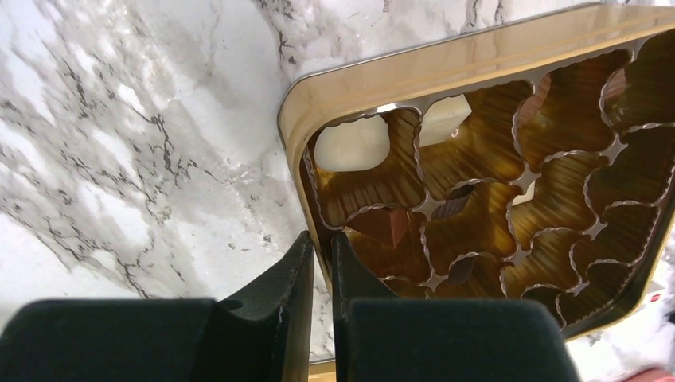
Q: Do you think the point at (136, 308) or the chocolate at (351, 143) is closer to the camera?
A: The point at (136, 308)
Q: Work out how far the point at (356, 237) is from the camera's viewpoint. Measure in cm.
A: 18 cm
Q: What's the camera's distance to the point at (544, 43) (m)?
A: 0.14 m
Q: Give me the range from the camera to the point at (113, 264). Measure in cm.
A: 18 cm
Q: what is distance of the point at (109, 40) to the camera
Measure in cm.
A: 13 cm
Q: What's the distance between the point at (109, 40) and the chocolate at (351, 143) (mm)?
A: 109 mm
